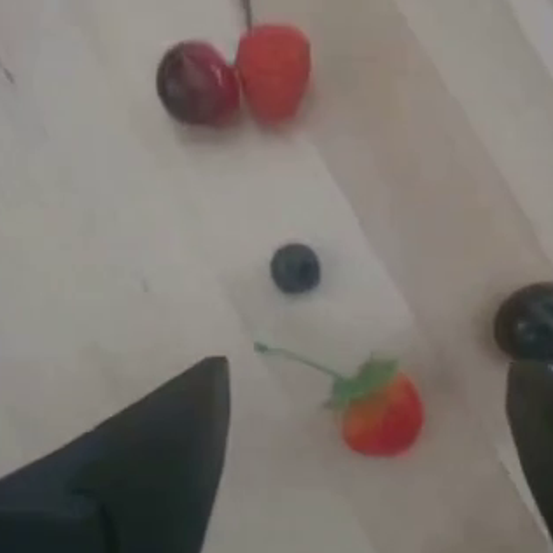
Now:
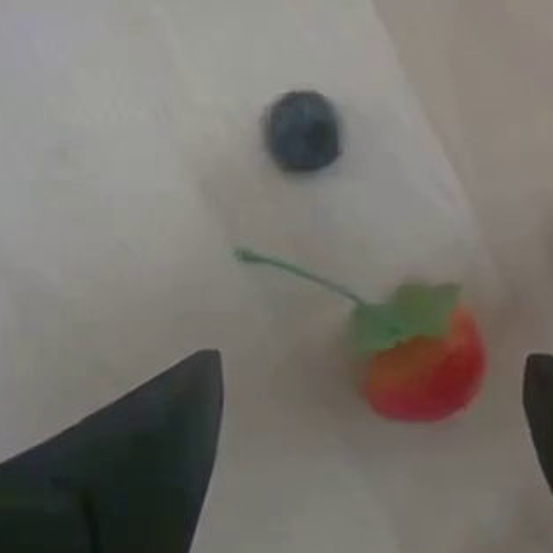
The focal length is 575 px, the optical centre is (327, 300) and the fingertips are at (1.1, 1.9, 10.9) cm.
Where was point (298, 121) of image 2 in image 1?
[292, 263]
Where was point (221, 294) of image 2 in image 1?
[243, 373]
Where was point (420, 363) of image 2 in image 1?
[375, 413]
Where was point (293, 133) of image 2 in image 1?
[288, 270]
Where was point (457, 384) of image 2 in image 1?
[406, 428]
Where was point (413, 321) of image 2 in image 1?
[370, 385]
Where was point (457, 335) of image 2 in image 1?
[398, 392]
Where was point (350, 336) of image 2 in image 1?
[332, 401]
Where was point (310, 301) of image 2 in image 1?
[304, 377]
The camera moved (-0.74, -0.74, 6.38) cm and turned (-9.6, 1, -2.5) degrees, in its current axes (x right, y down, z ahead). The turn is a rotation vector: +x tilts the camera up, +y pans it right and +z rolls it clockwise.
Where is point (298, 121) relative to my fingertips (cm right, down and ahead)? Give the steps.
Match in image 1: (292, 263)
Lens distortion: small
Without the rotation = (292, 263) rotated by (9.6, -1, 2.5) degrees = (285, 162)
Parallax in y = 162 - 121 = 41 px
Pixels from centre = 162 - 300 = -138 px
Depth = (focal length * move down - pixels from centre * move ahead) / parallax = (575 * (-0.74) - (-138) * 6.38) / 41 = (-425.5 - (-880.44)) / 41 = 454.94 / 41 = 11.1 cm
Right of the camera = (x - centre x) * depth / focal length = (298 - 327) * 11.1 / 575 = -0.6 cm
Down from the camera = (y - centre y) * depth / focal length = (121 - 300) * 11.1 / 575 = -3.5 cm
From the fingertips = (right, down, depth) - fingertips = (-0.6, -3.5, 11.1) - (1.1, 1.9, 10.9) = (-1.7, -5.4, 0.2) cm
Between the fingers? no
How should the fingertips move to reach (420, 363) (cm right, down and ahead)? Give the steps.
Match in image 1: (375, 413)
Lens distortion: small
Without the rotation = (375, 413) rotated by (9.6, -1, 2.5) degrees = (361, 317)
Parallax in x = 361 - 420 = -59 px
Pixels from centre = 361 - 327 = 34 px
Depth = (focal length * move right - pixels from centre * move ahead) / parallax = (575 * (-0.74) - 34 * 6.38) / (-59) = (-425.5 - 216.92) / (-59) = -642.42 / (-59) = 10.9 cm
Right of the camera = (x - centre x) * depth / focal length = (420 - 327) * 10.9 / 575 = 1.8 cm
Down from the camera = (y - centre y) * depth / focal length = (363 - 300) * 10.9 / 575 = 1.2 cm
From the fingertips = (right, down, depth) - fingertips = (1.8, 1.2, 10.9) - (1.1, 1.9, 10.9) = (0.7, -0.7, 0.0) cm
Between the fingers? yes
